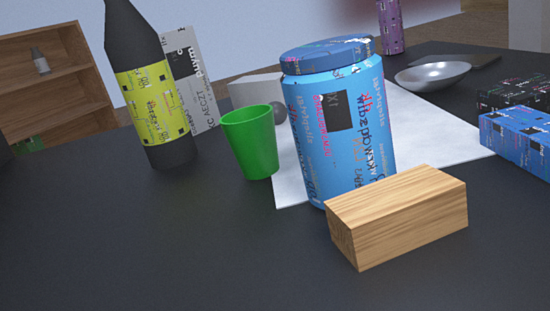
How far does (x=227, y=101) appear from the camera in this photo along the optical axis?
0.899 m

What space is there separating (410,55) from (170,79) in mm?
573

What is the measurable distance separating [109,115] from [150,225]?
154.0cm

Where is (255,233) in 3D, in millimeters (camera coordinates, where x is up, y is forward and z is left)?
(-73, 360, 18)

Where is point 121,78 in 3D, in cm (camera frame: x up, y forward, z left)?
(10.7, 53.2, 21.1)

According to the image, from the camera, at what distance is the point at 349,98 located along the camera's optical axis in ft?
0.990

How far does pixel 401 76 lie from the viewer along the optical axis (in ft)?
2.140

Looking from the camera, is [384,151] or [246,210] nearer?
[384,151]

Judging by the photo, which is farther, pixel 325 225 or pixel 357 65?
pixel 325 225

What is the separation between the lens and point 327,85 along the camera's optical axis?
298mm

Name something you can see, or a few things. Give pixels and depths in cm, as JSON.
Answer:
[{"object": "jar", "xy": [338, 115], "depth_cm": 30.7}, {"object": "box", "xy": [516, 93], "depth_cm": 44.6}, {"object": "bowl", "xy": [432, 74], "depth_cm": 65.5}, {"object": "block", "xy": [256, 90], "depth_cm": 74.0}]

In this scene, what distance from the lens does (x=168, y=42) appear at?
0.647 metres

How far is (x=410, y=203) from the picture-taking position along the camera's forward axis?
27.7cm

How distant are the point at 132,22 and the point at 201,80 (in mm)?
194

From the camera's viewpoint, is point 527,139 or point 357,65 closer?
point 357,65

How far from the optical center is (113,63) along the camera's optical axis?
528 mm

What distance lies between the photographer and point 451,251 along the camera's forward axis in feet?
0.910

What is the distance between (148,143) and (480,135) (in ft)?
1.422
